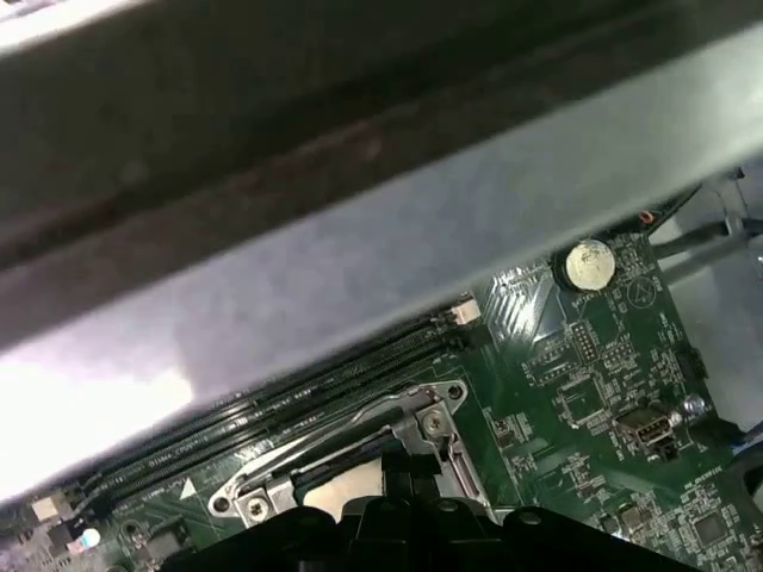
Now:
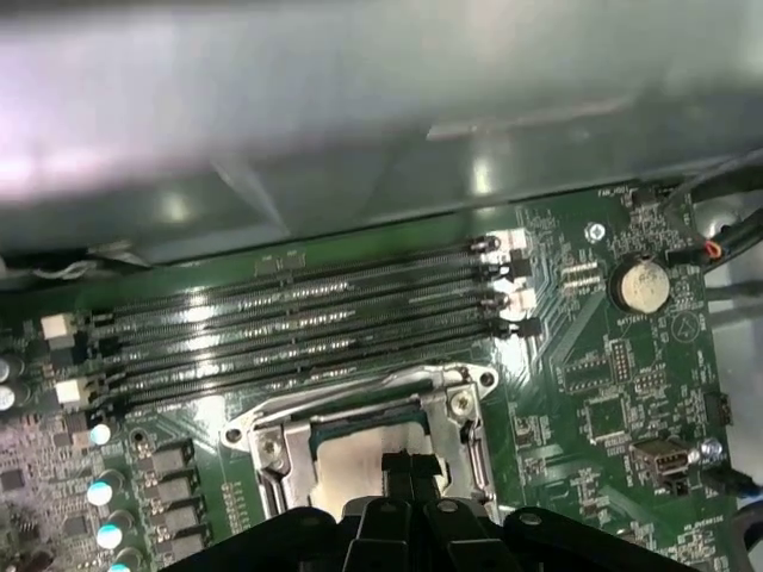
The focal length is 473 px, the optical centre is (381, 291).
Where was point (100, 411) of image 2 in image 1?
[82, 519]
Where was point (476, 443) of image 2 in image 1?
[457, 457]
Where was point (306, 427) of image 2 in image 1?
[288, 482]
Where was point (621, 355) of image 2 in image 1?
[583, 336]
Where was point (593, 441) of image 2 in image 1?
[575, 426]
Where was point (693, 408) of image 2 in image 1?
[667, 369]
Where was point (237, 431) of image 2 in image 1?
[224, 500]
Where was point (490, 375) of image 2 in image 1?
[458, 387]
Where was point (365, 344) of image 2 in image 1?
[327, 388]
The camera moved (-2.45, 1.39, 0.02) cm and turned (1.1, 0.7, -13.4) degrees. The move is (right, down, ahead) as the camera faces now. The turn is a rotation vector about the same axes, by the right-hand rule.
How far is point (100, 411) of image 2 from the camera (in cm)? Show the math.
Match in image 1: (82, 519)
Lens distortion: small
Corrected for the turn = (82, 519) rotated by (-1.1, -0.7, 13.4) degrees = (25, 454)
Shift in x = 25 - 100 = -75 px
Pixels from centre = 25 - 381 = -356 px
Depth = (focal length * move right - pixels from centre * move ahead) / shift = (473 * (-2.45) - (-356) * 0.02) / (-75) = (-1158.85 - (-7.12)) / (-75) = -1151.73 / (-75) = 15.4 cm
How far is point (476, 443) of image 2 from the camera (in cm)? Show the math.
Match in image 1: (457, 457)
Lens distortion: small
Corrected for the turn = (457, 457) rotated by (-1.1, -0.7, 13.4) degrees = (410, 479)
Shift in x = 410 - 476 = -66 px
Pixels from centre = 410 - 381 = 29 px
Depth = (focal length * move right - pixels from centre * move ahead) / shift = (473 * (-2.45) - 29 * 0.02) / (-66) = (-1158.85 - 0.58) / (-66) = -1159.43 / (-66) = 17.6 cm
